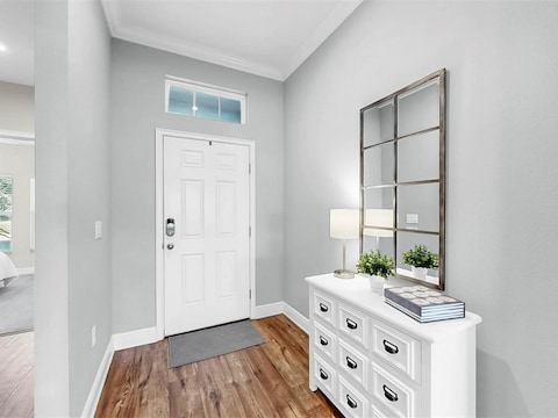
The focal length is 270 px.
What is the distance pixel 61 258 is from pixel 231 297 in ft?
6.26

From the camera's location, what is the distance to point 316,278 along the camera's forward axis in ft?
6.36

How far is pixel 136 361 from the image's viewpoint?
2209 millimetres

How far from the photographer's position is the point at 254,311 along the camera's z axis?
3008 millimetres

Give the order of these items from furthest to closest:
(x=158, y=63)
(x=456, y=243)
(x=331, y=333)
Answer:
(x=158, y=63) → (x=331, y=333) → (x=456, y=243)

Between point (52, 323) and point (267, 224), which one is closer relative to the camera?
point (52, 323)

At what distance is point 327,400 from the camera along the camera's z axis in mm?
1777

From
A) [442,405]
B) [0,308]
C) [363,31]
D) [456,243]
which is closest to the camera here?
[442,405]

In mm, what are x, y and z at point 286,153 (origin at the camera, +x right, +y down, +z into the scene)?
(87, -647, 3119)

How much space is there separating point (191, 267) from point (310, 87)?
2193 millimetres

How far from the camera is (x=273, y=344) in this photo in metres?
2.47

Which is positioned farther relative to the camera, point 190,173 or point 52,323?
point 190,173

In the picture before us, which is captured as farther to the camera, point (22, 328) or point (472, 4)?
point (22, 328)

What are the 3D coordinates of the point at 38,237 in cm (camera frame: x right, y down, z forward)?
(-111, 13, 123)

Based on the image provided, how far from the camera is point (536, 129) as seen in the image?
109 cm

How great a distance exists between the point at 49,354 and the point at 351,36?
9.07 feet

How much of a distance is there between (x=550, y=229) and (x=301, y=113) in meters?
2.25

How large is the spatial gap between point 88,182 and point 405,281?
6.67 ft

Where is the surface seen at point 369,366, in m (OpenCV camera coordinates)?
(0.46, 0.81, 1.38)

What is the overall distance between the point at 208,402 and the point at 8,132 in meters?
3.17

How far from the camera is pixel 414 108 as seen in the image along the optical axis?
160cm

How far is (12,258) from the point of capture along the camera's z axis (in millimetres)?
4948

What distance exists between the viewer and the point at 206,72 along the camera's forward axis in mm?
2790
